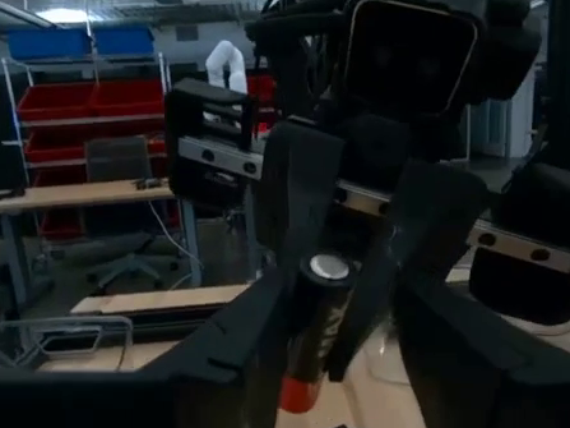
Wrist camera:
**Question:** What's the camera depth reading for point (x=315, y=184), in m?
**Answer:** Point (x=315, y=184) sits about 0.15m away.

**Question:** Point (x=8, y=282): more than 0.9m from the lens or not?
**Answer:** Yes.

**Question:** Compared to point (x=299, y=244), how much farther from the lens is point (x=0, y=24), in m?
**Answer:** Approximately 3.98m.

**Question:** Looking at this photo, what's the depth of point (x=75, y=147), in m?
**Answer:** Maybe 3.39m.

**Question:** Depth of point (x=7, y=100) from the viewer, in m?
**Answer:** About 3.47m from the camera.

